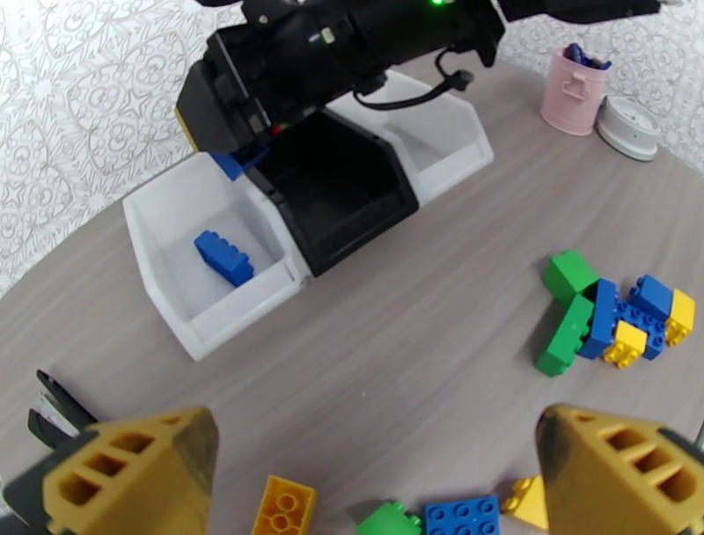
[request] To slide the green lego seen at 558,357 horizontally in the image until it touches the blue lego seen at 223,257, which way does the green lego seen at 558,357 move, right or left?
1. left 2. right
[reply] 1. left
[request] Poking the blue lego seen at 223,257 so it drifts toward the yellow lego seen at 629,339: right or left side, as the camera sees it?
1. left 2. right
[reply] 1. left
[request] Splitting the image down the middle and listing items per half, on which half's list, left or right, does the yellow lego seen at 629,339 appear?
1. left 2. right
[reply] 2. right
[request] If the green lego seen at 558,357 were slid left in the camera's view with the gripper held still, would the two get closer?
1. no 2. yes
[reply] 2. yes
